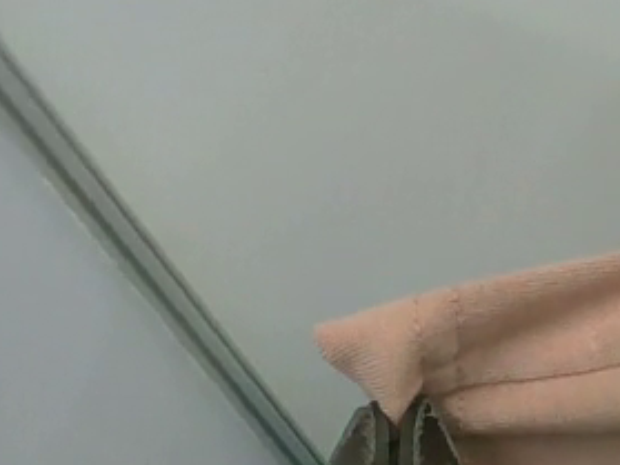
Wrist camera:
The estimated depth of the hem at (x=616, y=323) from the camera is 13.0 cm.
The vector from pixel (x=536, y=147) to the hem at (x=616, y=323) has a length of 62.6 cm.
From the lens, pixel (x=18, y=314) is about 63.8 cm away.
